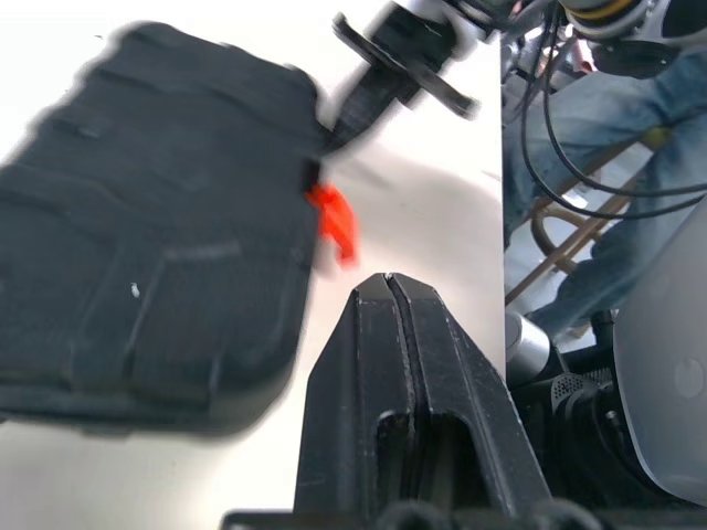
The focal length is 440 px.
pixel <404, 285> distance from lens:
86 mm.
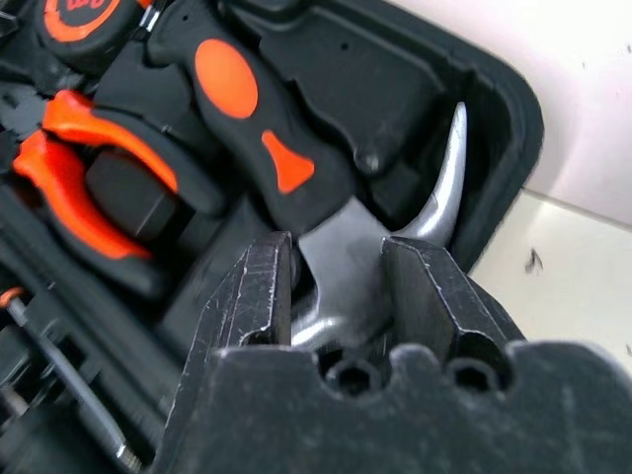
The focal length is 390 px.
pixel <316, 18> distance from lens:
139 mm.
